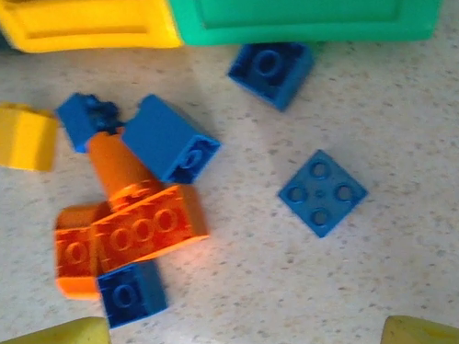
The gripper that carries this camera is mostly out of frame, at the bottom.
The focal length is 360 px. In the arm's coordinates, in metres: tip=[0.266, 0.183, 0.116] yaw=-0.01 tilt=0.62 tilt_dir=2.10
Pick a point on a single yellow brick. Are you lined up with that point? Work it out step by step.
Single yellow brick: at (19, 136)
Going straight down, the gripper lands at: (313, 277)
Error right in the picture ≈ -0.183 m
Error up in the picture ≈ 0.088 m
Picture right, in the arm's axes = (cos(yaw), sin(yaw)) = (cos(-0.01), sin(-0.01)) = (1.000, -0.010)
Picture up, in the arm's axes = (-sin(yaw), cos(yaw)) = (0.010, 1.000)
Move = error right × picture right + error up × picture up = -0.183 × (1.000, -0.010) + 0.088 × (0.010, 1.000) = (-0.182, 0.090) m
Goal = tip + move = (0.266, 0.183) + (-0.182, 0.090) = (0.084, 0.273) m
Distance to move = √((-0.182)² + 0.090²) = 0.203 m
Lined up (within 0.02 m)? 0.203 ≥ 0.02, so no
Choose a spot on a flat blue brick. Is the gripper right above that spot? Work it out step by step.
Flat blue brick: at (322, 192)
Going straight down, the gripper lands at: (313, 277)
Error right in the picture ≈ 0.009 m
Error up in the picture ≈ 0.043 m
Picture right, in the arm's axes = (cos(yaw), sin(yaw)) = (cos(-0.01), sin(-0.01)) = (1.000, -0.010)
Picture up, in the arm's axes = (-sin(yaw), cos(yaw)) = (0.010, 1.000)
Move = error right × picture right + error up × picture up = 0.009 × (1.000, -0.010) + 0.043 × (0.010, 1.000) = (0.009, 0.043) m
Goal = tip + move = (0.266, 0.183) + (0.009, 0.043) = (0.275, 0.226) m
Distance to move = √(0.009² + 0.043²) = 0.044 m
Lined up (within 0.02 m)? 0.044 ≥ 0.02, so no
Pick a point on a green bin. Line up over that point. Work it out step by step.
Green bin: at (312, 14)
Going straight down, the gripper lands at: (313, 277)
Error right in the picture ≈ 0.009 m
Error up in the picture ≈ 0.121 m
Picture right, in the arm's axes = (cos(yaw), sin(yaw)) = (cos(-0.01), sin(-0.01)) = (1.000, -0.010)
Picture up, in the arm's axes = (-sin(yaw), cos(yaw)) = (0.010, 1.000)
Move = error right × picture right + error up × picture up = 0.009 × (1.000, -0.010) + 0.121 × (0.010, 1.000) = (0.010, 0.121) m
Goal = tip + move = (0.266, 0.183) + (0.010, 0.121) = (0.276, 0.304) m
Distance to move = √(0.010² + 0.121²) = 0.121 m
Lined up before the move (within 0.02 m)? 0.121 ≥ 0.02, so no
